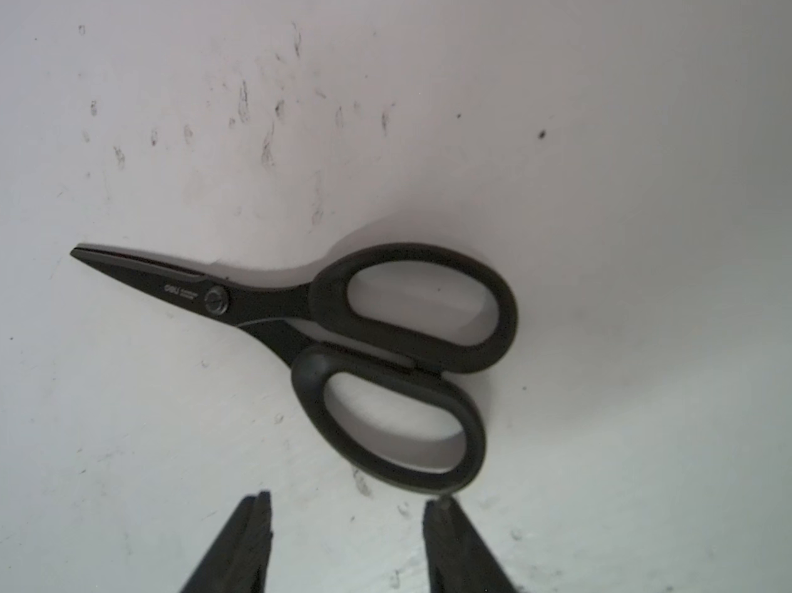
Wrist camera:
[request] What lateral and vertical jog brings the TCP onto the line toward the black scissors at <260, 309>?
[reply] You'd go 2.9 cm left and 1.2 cm up.
[request] How far must you still advance to be level with the black scissors at <260, 309>?
[reply] 6.5 cm ahead.
